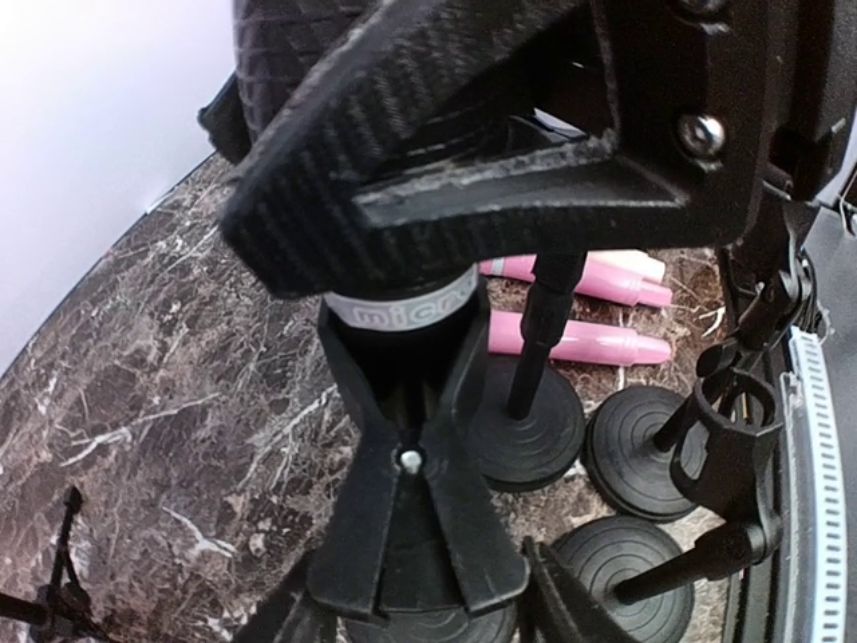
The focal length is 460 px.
[request] Is the gripper going to be short of the small stand at (528, 427) even after moving 40 centimeters in the direction it points? Yes or no?
[reply] no
[request] Quick one: lateral offset from the jaws to the small stand at (528, 427)? Tell me briefly.
[reply] Around 7.4 centimeters right.
